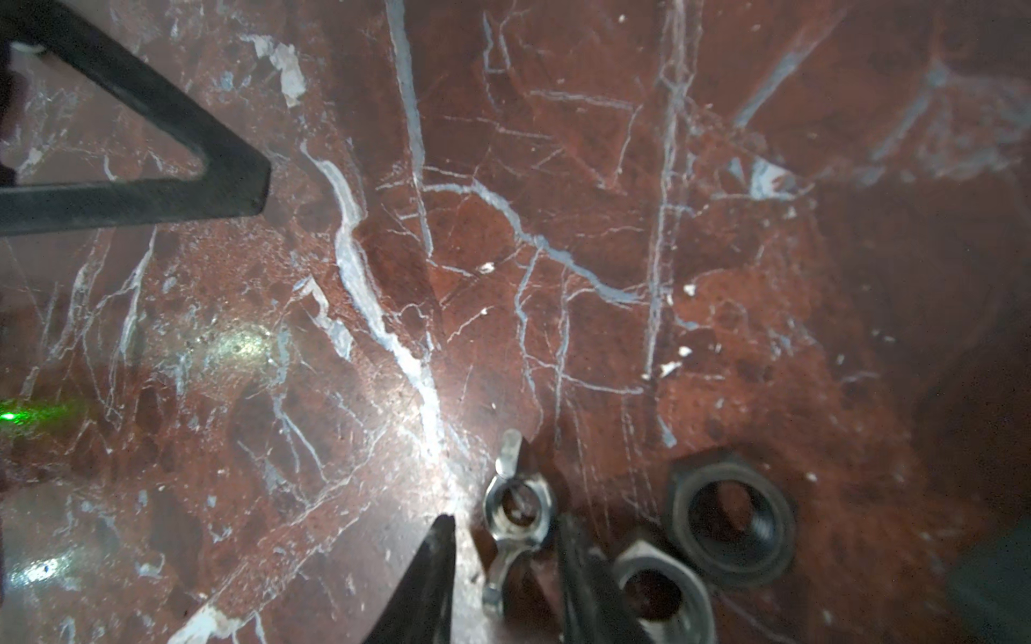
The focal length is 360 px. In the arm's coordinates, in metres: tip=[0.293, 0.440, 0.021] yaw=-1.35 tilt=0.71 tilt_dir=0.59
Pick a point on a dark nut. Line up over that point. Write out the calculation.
Dark nut: pixel (742, 557)
Where the gripper would land: (502, 526)
Gap right in the image ≈ 0.055 m
Gap up in the image ≈ 0.001 m
Image right, in the arm's axes = (cos(yaw), sin(yaw)) = (cos(-1.35), sin(-1.35)) = (0.219, -0.976)
Image up, in the arm's axes = (-sin(yaw), cos(yaw)) = (0.976, 0.219)
Move = gap right × image right + gap up × image up = 0.055 × (0.219, -0.976) + 0.001 × (0.976, 0.219) = (0.013, -0.053) m
New position = tip + move = (0.293, 0.440) + (0.013, -0.053) = (0.306, 0.387) m
Distance to move = √(0.013² + (-0.053)²) = 0.055 m
Lined up already (within 0.02 m)? 0.055 ≥ 0.02, so no
